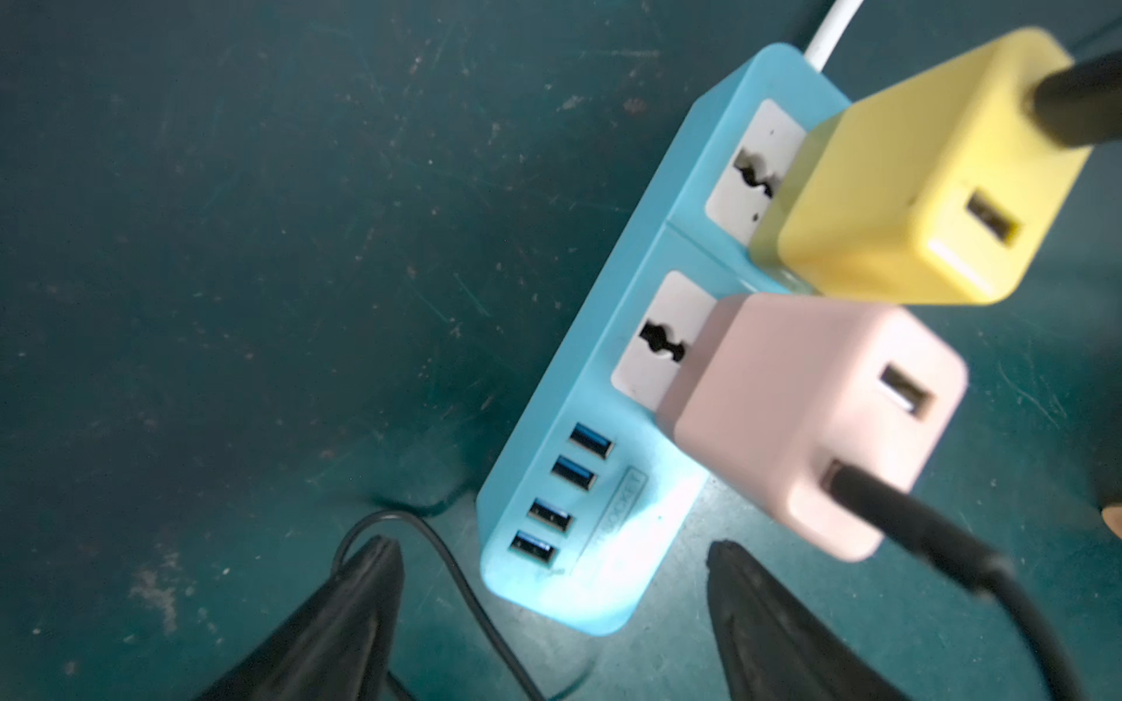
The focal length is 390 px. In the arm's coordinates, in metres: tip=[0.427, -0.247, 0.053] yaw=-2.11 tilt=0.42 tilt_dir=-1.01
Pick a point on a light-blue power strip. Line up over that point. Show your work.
Light-blue power strip: at (582, 512)
Going straight down, the gripper lands at: (550, 544)
Error right in the picture ≈ 0.008 m
Error up in the picture ≈ 0.007 m
Picture right, in the arm's axes = (cos(yaw), sin(yaw)) = (cos(-2.11), sin(-2.11)) = (-0.513, -0.858)
Picture up, in the arm's axes = (-sin(yaw), cos(yaw)) = (0.858, -0.513)
Move = error right × picture right + error up × picture up = 0.008 × (-0.513, -0.858) + 0.007 × (0.858, -0.513) = (0.002, -0.010) m
Goal = tip + move = (0.427, -0.247) + (0.002, -0.010) = (0.429, -0.257) m
Distance to move = √(0.002² + (-0.010)²) = 0.010 m
Lined up before moving (within 0.02 m)? 0.010 < 0.02, so yes
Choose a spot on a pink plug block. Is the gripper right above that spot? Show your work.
Pink plug block: at (808, 383)
Going straight down, the gripper lands at: (550, 544)
Error right in the picture ≈ 0.039 m
Error up in the picture ≈ 0.046 m
Picture right, in the arm's axes = (cos(yaw), sin(yaw)) = (cos(-2.11), sin(-2.11)) = (-0.513, -0.858)
Picture up, in the arm's axes = (-sin(yaw), cos(yaw)) = (0.858, -0.513)
Move = error right × picture right + error up × picture up = 0.039 × (-0.513, -0.858) + 0.046 × (0.858, -0.513) = (0.019, -0.057) m
Goal = tip + move = (0.427, -0.247) + (0.019, -0.057) = (0.446, -0.304) m
Distance to move = √(0.019² + (-0.057)²) = 0.060 m
Lined up (within 0.02 m)? 0.060 ≥ 0.02, so no
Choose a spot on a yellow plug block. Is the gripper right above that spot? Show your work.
Yellow plug block: at (921, 195)
Going straight down, the gripper lands at: (550, 544)
Error right in the picture ≈ 0.056 m
Error up in the picture ≈ 0.076 m
Picture right, in the arm's axes = (cos(yaw), sin(yaw)) = (cos(-2.11), sin(-2.11)) = (-0.513, -0.858)
Picture up, in the arm's axes = (-sin(yaw), cos(yaw)) = (0.858, -0.513)
Move = error right × picture right + error up × picture up = 0.056 × (-0.513, -0.858) + 0.076 × (0.858, -0.513) = (0.036, -0.087) m
Goal = tip + move = (0.427, -0.247) + (0.036, -0.087) = (0.463, -0.334) m
Distance to move = √(0.036² + (-0.087)²) = 0.094 m
Lined up (within 0.02 m)? 0.094 ≥ 0.02, so no
